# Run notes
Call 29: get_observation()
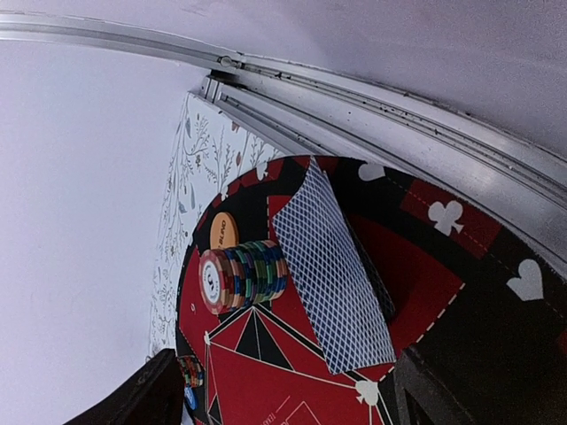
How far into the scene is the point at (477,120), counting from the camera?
13.6 centimeters
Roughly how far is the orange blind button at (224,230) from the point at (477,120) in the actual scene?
19.7 centimeters
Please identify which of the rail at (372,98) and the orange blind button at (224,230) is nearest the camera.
The rail
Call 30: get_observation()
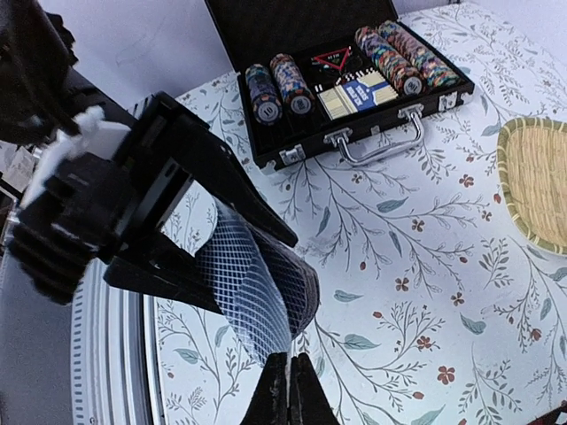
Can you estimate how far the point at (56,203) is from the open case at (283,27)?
48.4 centimeters
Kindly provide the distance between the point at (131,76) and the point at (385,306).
63.7 centimeters
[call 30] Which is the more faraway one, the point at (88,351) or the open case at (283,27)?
The open case at (283,27)
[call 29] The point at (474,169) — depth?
13.9 centimeters
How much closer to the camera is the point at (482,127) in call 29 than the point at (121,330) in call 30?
18.6 centimeters
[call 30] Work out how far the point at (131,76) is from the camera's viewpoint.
55.0 centimeters
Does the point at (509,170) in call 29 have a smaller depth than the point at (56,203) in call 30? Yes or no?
No
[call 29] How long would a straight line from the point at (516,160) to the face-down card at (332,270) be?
11.0 centimeters
